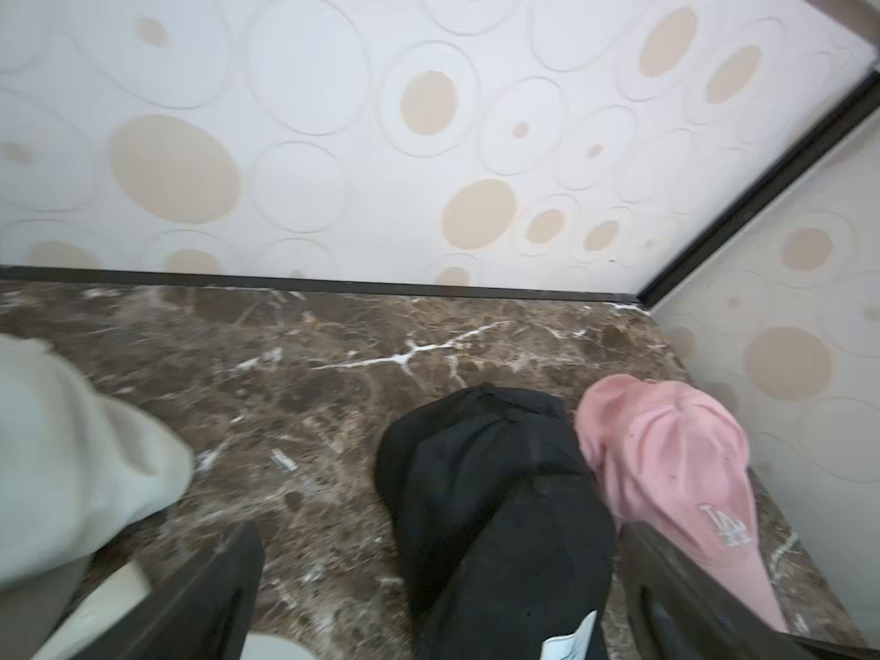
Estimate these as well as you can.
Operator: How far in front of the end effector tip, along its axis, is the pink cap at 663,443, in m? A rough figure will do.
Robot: 0.24
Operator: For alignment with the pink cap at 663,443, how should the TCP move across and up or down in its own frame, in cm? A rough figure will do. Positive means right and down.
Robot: (24, 19)
